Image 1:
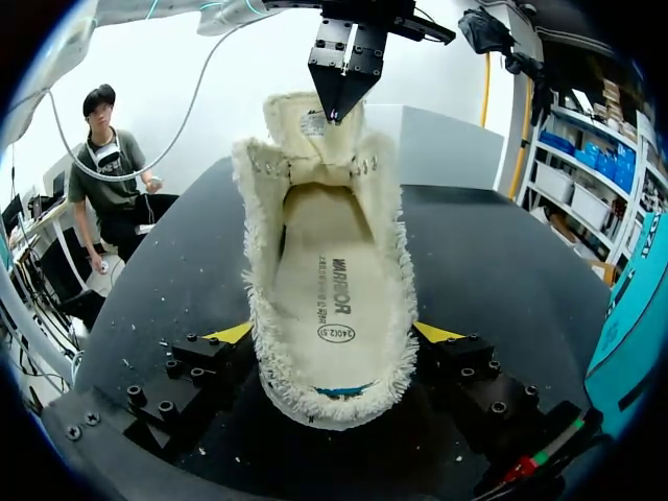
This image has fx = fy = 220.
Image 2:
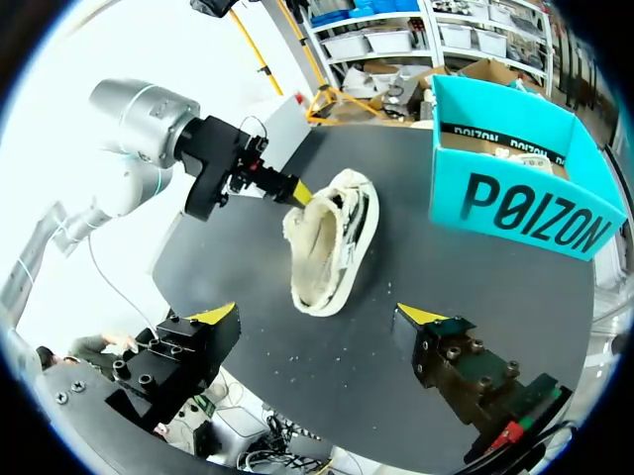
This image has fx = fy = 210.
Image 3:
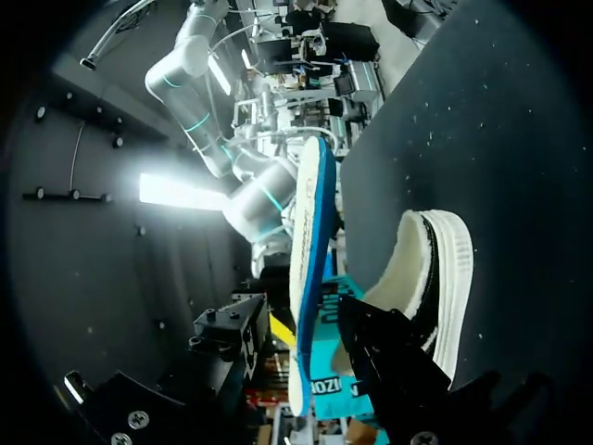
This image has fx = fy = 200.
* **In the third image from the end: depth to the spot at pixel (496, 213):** 30.6 cm
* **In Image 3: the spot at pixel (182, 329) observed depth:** 266.9 cm
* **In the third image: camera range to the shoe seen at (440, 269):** 12.8 cm
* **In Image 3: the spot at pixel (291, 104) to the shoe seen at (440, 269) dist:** 227.8 cm
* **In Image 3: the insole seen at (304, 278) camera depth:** 10.0 cm
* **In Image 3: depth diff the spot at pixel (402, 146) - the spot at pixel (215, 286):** -383.8 cm
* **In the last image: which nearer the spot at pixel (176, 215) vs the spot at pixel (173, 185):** The spot at pixel (173, 185)
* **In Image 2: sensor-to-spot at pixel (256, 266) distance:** 40.9 cm
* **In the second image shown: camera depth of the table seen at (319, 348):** 28.3 cm
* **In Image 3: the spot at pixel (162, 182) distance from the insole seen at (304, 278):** 250.4 cm
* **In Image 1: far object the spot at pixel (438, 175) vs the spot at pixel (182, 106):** The spot at pixel (182, 106)
